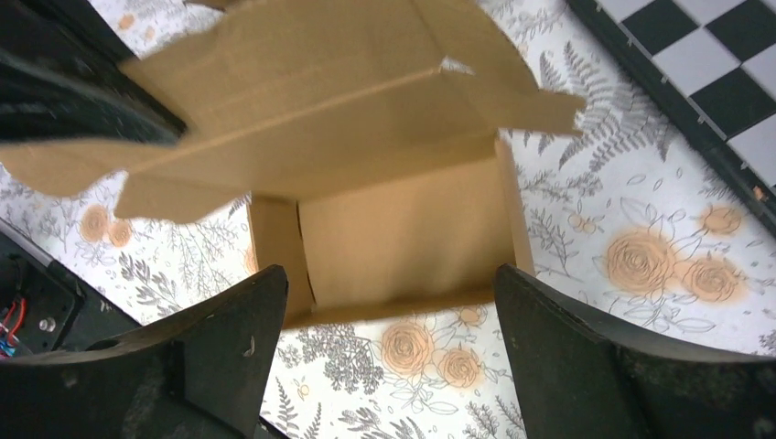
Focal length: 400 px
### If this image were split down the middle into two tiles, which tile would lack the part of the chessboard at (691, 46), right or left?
left

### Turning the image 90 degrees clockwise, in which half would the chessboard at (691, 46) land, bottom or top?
bottom

